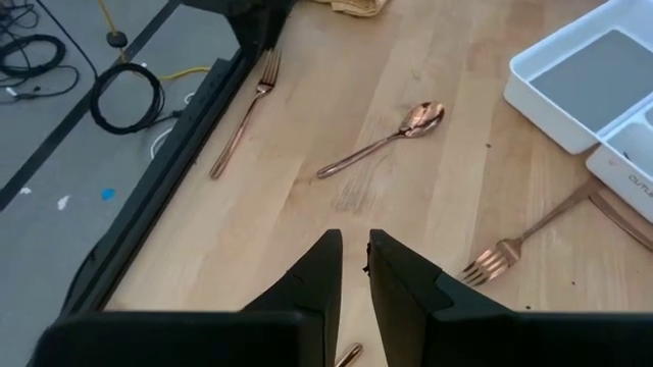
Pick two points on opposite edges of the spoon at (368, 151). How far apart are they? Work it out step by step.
Actual size ≈ 16.0 cm
Opposite edges: (324, 178), (443, 106)
Apparent size = √((443 − 324)² + (178 − 106)²) = 139 px
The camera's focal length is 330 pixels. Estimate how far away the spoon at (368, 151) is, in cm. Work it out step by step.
Depth = focal length × actual size / apparent size = 330 × 16.0 / 139 = 38.0 cm
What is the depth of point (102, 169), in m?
1.355
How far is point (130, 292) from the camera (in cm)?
30.1
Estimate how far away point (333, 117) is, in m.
0.388
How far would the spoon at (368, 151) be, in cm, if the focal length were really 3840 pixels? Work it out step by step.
Depth = focal length × actual size / apparent size = 3840 × 16.0 / 139 = 442.0 cm
